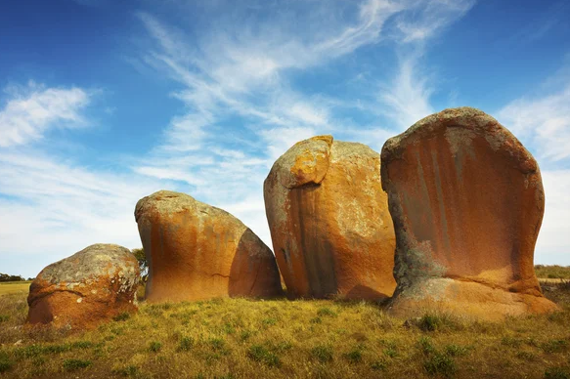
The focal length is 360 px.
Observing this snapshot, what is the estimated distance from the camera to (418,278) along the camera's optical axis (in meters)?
8.82

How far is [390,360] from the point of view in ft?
16.4

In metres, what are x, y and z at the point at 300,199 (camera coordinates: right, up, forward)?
(0.54, -0.36, 12.56)

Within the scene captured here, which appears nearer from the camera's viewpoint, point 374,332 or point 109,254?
point 374,332

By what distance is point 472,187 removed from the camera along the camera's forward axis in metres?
8.72

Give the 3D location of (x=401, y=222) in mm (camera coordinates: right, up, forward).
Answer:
(3087, -871, 9653)

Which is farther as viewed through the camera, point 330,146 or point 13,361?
point 330,146

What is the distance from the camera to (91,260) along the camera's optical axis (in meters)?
9.28

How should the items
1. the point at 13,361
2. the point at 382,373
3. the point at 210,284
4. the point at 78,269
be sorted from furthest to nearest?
the point at 210,284
the point at 78,269
the point at 13,361
the point at 382,373

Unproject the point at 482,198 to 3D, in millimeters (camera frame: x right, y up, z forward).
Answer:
(4685, -222, 8628)

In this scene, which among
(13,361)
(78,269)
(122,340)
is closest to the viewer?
(13,361)

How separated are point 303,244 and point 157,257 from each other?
5.91 metres

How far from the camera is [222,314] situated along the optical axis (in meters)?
10.1

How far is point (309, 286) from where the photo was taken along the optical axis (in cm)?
1285

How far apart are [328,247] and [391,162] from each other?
12.2 feet

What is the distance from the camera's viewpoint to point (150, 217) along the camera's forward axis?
46.3 feet

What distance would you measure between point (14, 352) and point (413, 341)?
6815mm

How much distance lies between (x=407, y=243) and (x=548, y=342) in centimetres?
404

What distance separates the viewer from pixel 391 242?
484 inches

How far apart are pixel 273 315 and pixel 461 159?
19.8 feet

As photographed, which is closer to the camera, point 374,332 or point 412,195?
point 374,332

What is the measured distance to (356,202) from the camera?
41.0ft

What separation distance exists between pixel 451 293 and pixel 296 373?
4832 mm
